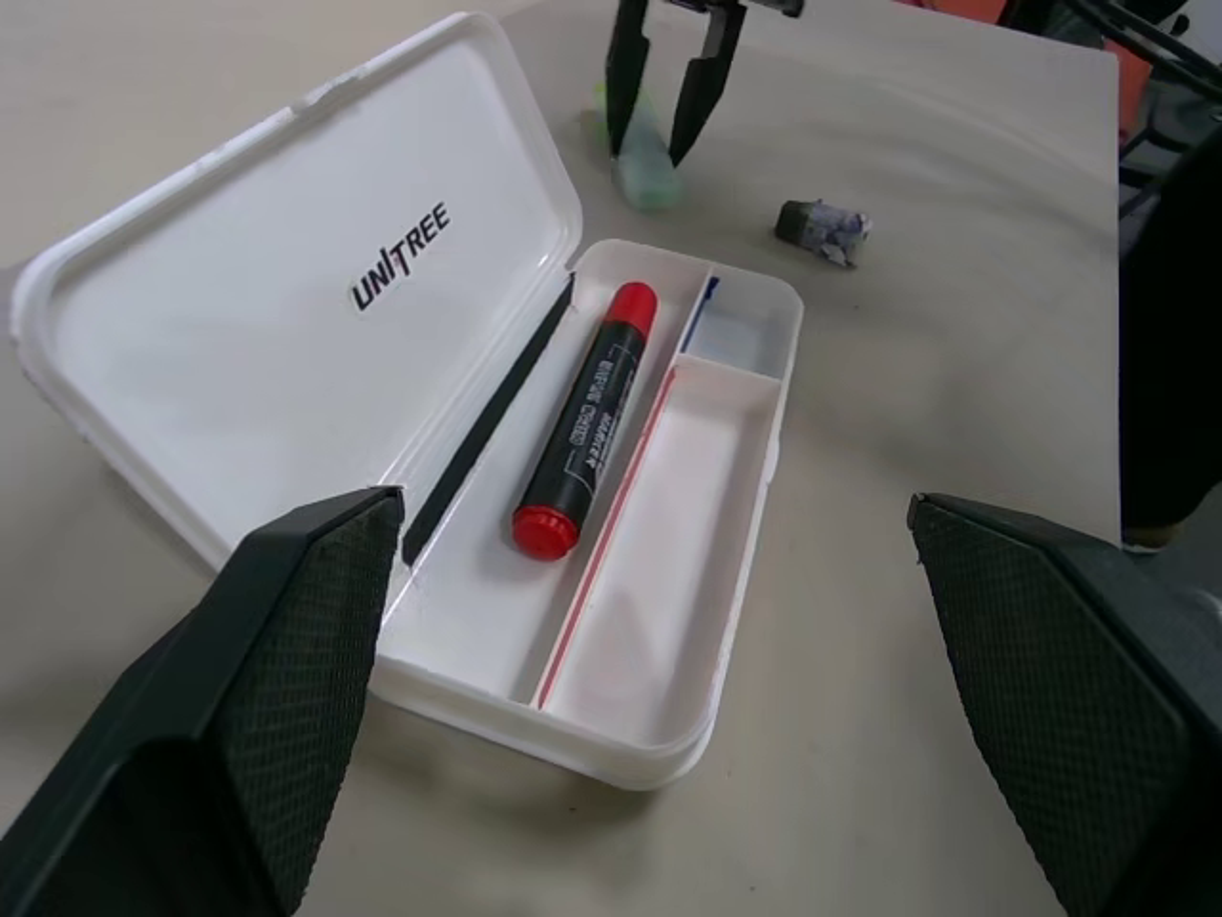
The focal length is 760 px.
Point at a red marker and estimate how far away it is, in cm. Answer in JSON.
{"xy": [558, 497], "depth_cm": 20.1}
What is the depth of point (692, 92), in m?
0.328
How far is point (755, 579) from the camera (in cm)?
21.5
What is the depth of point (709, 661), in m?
0.183
